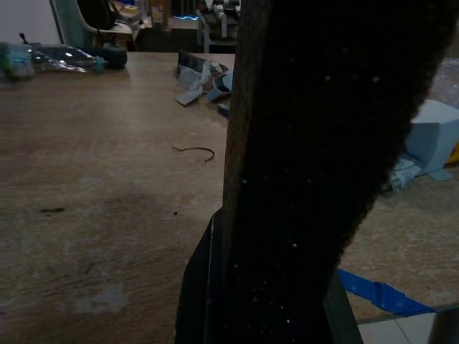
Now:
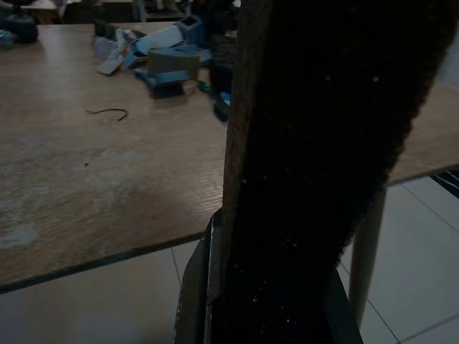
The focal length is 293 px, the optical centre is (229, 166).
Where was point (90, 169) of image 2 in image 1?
[179, 219]
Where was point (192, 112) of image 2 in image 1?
hidden
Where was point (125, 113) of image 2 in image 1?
[212, 154]
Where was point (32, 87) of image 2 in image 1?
[120, 115]
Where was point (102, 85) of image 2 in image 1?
[187, 119]
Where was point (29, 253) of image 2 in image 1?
[118, 324]
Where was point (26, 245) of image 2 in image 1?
[115, 312]
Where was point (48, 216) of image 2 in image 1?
[138, 277]
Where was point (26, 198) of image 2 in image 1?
[115, 248]
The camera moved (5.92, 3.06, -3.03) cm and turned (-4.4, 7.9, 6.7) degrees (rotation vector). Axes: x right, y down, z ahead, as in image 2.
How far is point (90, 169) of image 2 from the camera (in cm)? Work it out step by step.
Same point in image 1: (179, 219)
Lens distortion: small
With the camera's turn undone = (179, 219) rotated by (4.4, -7.9, -6.7) degrees = (143, 205)
Parallax in x = 143 − 90 = 53 px
Pixels from centre = 143 − 229 = -86 px
Depth = (focal length × move right − pixels from centre × move ahead) / parallax = (293 × 5.92 − (-86) × (-3.03)) / 53 = (1734.56 − 260.58) / 53 = 1473.98 / 53 = 27.8 cm
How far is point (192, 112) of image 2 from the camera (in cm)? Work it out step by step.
Same point in image 1: hidden, so can't triangulate
Depth ≈ 37.0 cm
